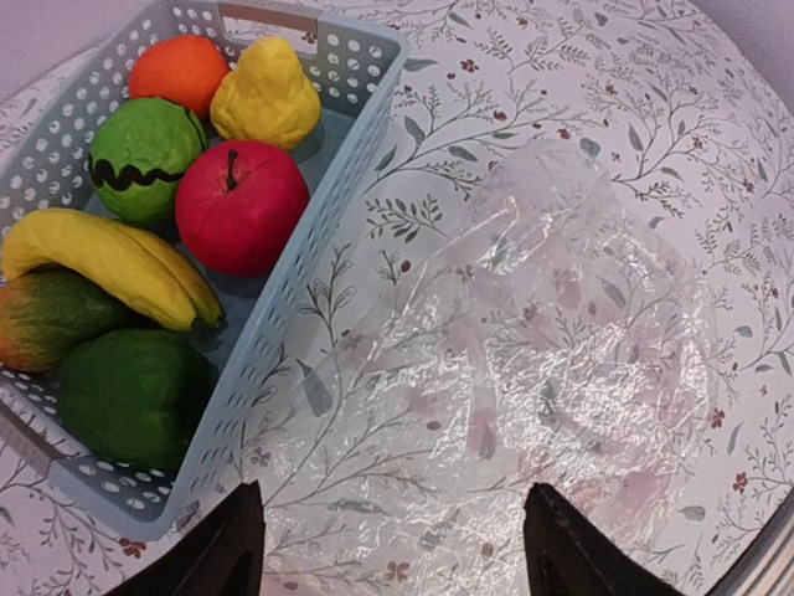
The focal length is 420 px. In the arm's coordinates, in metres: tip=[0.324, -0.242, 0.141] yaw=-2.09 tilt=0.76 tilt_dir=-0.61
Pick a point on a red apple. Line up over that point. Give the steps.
Red apple: at (243, 193)
Going straight down, the gripper lands at: (374, 460)
Offset right in the image ≈ -0.068 m
Offset up in the image ≈ 0.128 m
Image right, in the arm's axes = (cos(yaw), sin(yaw)) = (cos(-2.09), sin(-2.09)) = (-0.496, -0.868)
Image up, in the arm's axes = (-sin(yaw), cos(yaw)) = (0.868, -0.496)
Move = offset right × image right + offset up × image up = -0.068 × (-0.496, -0.868) + 0.128 × (0.868, -0.496) = (0.145, -0.004) m
New position = tip + move = (0.324, -0.242) + (0.145, -0.004) = (0.469, -0.246) m
Length of the move = √(0.145² + (-0.004)²) = 0.145 m
Lined up before the move (within 0.02 m)? 0.145 ≥ 0.02, so no
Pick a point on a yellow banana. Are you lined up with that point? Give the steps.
Yellow banana: at (125, 260)
Going straight down, the gripper lands at: (374, 460)
Offset right in the image ≈ -0.130 m
Offset up in the image ≈ 0.093 m
Image right, in the arm's axes = (cos(yaw), sin(yaw)) = (cos(-2.09), sin(-2.09)) = (-0.496, -0.868)
Image up, in the arm's axes = (-sin(yaw), cos(yaw)) = (0.868, -0.496)
Move = offset right × image right + offset up × image up = -0.130 × (-0.496, -0.868) + 0.093 × (0.868, -0.496) = (0.145, 0.067) m
New position = tip + move = (0.324, -0.242) + (0.145, 0.067) = (0.469, -0.175) m
Length of the move = √(0.145² + 0.067²) = 0.160 m
Lined up (within 0.02 m)? 0.160 ≥ 0.02, so no
